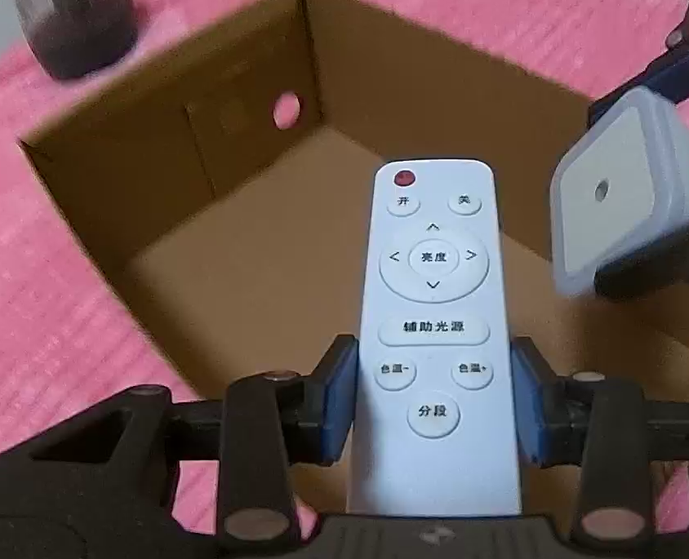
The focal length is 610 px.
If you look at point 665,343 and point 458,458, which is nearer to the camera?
point 458,458

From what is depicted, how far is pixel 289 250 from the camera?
400 millimetres

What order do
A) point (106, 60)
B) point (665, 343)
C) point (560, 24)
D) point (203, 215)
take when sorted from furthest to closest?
1. point (106, 60)
2. point (560, 24)
3. point (203, 215)
4. point (665, 343)

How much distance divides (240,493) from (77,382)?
339 mm

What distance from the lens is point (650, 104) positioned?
17.5cm

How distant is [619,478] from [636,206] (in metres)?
0.118

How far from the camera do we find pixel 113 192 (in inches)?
14.24

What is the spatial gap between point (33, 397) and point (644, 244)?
0.373m

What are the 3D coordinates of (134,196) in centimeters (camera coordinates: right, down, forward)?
(-13.7, -5.0, 37.5)

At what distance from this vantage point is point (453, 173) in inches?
7.41

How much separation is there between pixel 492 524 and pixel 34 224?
483 millimetres

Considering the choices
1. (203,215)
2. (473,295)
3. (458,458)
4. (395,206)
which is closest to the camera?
(458,458)

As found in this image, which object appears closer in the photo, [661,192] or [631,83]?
[661,192]

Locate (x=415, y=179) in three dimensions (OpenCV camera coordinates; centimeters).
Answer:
(2.2, -3.1, 18.8)

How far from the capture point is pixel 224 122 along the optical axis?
38.9 cm

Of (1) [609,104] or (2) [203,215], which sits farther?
(2) [203,215]

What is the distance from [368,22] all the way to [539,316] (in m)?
0.203

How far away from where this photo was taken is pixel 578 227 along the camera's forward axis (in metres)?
0.187

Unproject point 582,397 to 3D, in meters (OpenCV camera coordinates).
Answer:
(0.043, 0.023, 0.106)

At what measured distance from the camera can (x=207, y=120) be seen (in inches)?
14.92

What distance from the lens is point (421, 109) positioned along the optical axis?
36.3cm

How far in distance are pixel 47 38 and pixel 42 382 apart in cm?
37.5

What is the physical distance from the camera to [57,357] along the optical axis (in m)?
0.382
